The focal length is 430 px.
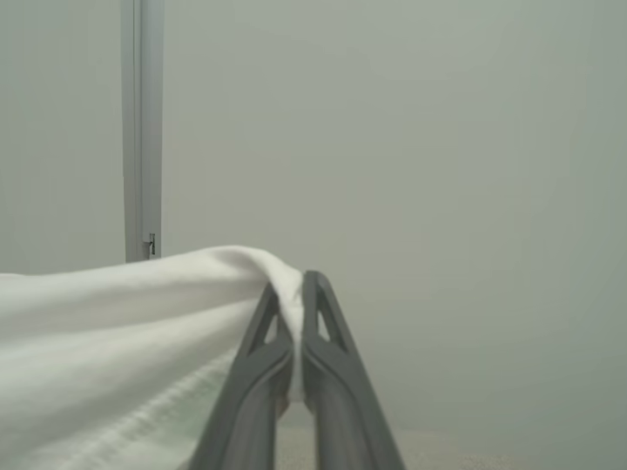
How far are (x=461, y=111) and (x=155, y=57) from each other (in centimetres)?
46.1

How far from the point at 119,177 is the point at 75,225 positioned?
0.111m

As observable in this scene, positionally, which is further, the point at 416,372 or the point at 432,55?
the point at 416,372

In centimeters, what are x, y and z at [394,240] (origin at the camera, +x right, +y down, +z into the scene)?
(12.8, 1.0, 70.1)

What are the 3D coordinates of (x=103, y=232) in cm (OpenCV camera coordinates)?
(-34.4, -0.4, 68.4)

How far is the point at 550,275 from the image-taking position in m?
0.727

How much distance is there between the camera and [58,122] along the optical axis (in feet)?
2.101

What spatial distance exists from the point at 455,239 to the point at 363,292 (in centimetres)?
17.0

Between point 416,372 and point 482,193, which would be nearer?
point 482,193

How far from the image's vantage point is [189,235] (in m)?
0.680

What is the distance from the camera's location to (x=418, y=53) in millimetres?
637

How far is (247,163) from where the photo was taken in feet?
2.165

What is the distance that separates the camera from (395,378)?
2.493 ft

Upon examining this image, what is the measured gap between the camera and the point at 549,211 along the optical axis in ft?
2.303

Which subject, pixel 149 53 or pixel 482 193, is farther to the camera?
pixel 482 193

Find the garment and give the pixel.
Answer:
[81, 350]

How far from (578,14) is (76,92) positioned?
74.8 centimetres

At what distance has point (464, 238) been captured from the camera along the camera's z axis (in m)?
0.706
